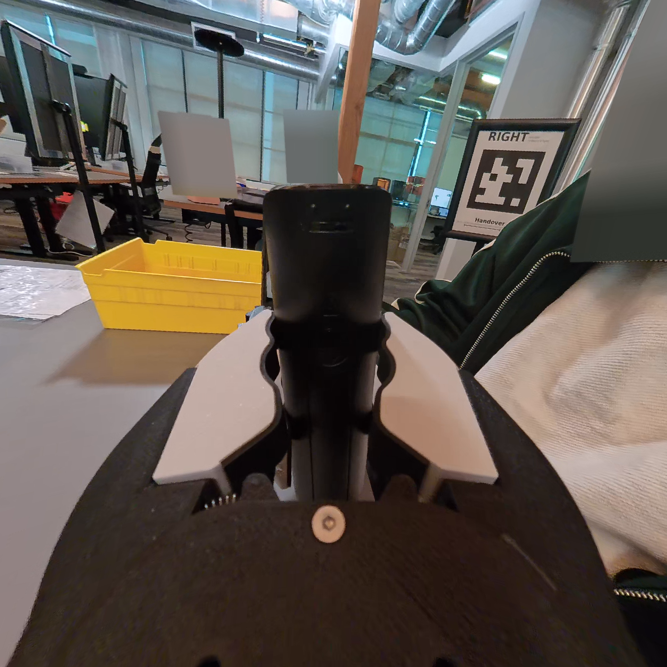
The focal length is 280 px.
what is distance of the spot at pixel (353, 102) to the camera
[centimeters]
Estimated at 240.7 cm.
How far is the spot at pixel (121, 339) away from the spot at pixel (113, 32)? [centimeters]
My estimate is 763.0 cm.
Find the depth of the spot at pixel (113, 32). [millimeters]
Its depth is about 4817 mm.
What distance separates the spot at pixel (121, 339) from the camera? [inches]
About 16.7 in from the camera.
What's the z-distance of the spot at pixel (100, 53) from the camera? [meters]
Estimated at 4.910 m.
